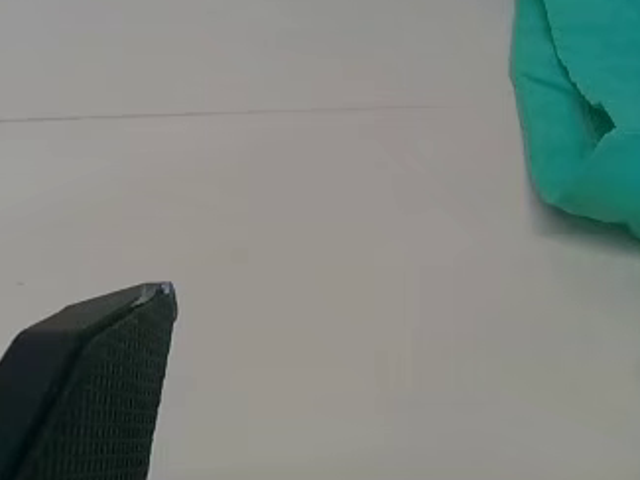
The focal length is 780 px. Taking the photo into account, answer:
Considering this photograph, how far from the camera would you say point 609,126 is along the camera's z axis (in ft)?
0.736

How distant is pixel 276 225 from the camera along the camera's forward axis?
211 millimetres

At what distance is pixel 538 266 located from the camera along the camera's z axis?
19.7cm

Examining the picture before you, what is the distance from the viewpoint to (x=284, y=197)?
0.220 metres

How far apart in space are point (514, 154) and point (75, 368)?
0.188 m

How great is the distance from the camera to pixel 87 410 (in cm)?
7.4

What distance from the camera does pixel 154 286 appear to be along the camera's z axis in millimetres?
101

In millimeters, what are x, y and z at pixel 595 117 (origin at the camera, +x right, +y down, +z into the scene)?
(86, -38, 236)

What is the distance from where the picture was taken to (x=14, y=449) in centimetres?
6.4

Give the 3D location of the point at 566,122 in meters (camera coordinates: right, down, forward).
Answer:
(0.078, -0.037, 0.240)

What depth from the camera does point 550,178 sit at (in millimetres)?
218

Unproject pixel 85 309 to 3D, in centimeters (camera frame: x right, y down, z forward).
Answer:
(-2.6, 0.8, 8.8)

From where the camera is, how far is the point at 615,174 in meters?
0.193
